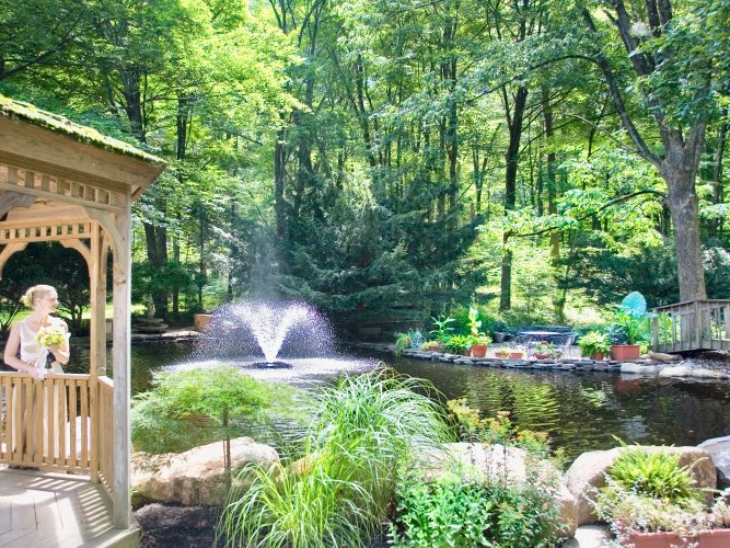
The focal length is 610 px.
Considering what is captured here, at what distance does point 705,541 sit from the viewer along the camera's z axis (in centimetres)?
400

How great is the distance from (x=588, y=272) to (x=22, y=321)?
19.5 metres

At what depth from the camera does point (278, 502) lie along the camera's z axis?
4053mm

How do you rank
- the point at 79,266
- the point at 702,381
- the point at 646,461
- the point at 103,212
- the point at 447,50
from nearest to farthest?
the point at 103,212 < the point at 646,461 < the point at 702,381 < the point at 79,266 < the point at 447,50

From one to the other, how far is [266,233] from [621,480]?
59.7 ft

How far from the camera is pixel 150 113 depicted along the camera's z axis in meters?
19.2

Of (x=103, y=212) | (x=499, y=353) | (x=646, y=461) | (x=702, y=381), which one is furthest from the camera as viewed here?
(x=499, y=353)

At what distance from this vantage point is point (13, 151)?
10.3 feet

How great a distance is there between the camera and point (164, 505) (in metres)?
4.97

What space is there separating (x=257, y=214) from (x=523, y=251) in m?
10.5

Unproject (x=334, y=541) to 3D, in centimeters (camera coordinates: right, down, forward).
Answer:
(-19, 158, 361)

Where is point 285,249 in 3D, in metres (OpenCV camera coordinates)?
(-2.78, -0.85, 21.05)

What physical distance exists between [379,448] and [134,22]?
13475 mm

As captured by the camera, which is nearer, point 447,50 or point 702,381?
point 702,381

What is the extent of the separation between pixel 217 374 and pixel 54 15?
10513mm

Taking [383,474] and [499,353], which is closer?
[383,474]

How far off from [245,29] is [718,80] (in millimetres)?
13886

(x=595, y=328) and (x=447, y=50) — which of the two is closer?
(x=595, y=328)

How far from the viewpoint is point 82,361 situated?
48.2 feet

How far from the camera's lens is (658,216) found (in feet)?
86.3

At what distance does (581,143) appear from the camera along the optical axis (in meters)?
22.8

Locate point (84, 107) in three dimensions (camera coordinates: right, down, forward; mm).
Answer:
(-7370, -4360, 15624)

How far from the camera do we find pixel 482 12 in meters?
23.0
